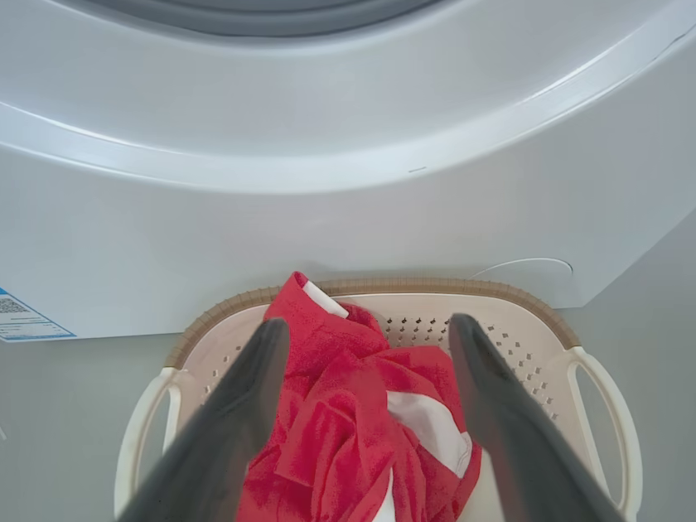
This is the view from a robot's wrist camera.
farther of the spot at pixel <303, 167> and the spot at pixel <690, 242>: The spot at pixel <690, 242>.
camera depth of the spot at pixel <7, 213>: 25.0 cm.
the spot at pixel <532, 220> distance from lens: 29.7 cm.
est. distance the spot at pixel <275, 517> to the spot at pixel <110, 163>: 24.6 cm.
